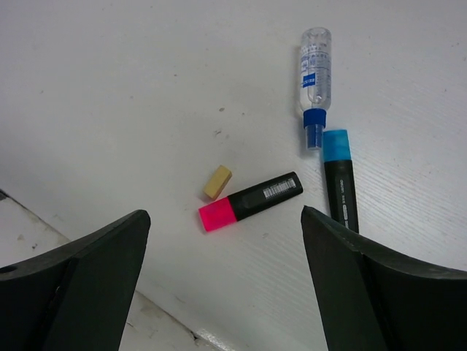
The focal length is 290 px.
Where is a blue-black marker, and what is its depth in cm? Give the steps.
Position in the image: (342, 180)
Endpoints: (326, 183), (354, 180)
Apparent size = √((354 - 326)² + (183 - 180)²) = 28 px
Real size ≈ 2.7 cm
Distance = focal length × real size / apparent size = 290 × 2.7 / 28 = 28.0 cm
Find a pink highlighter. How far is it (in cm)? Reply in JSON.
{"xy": [252, 201], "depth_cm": 28.3}
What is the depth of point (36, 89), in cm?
34.2
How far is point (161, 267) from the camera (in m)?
0.29
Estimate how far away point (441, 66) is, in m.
0.31
